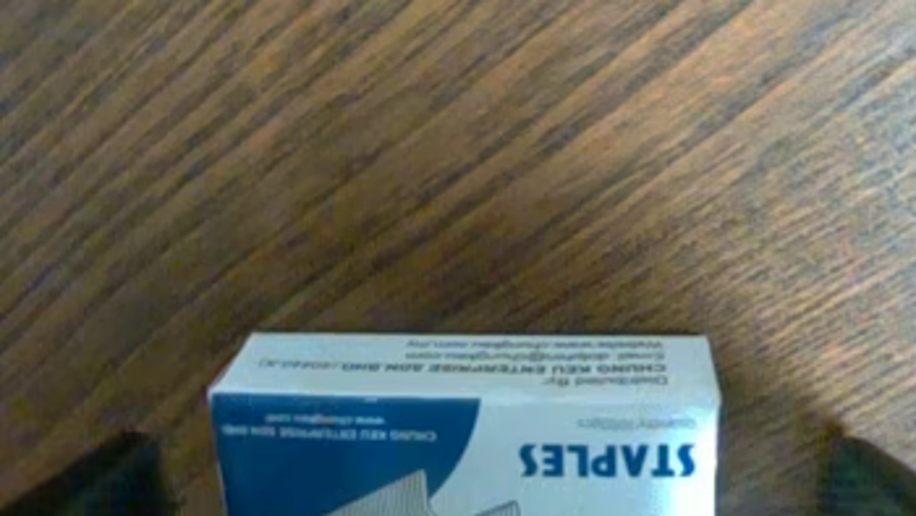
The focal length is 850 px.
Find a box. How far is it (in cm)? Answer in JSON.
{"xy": [469, 478], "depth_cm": 8.5}
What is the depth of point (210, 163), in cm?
9.4
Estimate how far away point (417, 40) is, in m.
0.09
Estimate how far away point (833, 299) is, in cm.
9.0
